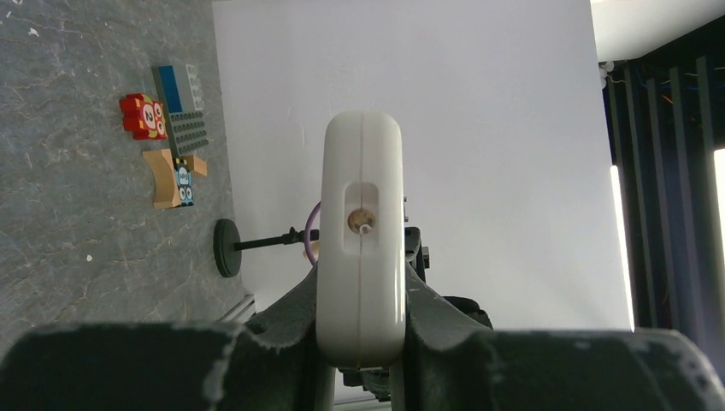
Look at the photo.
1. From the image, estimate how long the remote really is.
Approx. 4.9 centimetres.
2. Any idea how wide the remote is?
Approx. 1.6 centimetres.
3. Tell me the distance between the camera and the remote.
Approx. 6.6 centimetres.
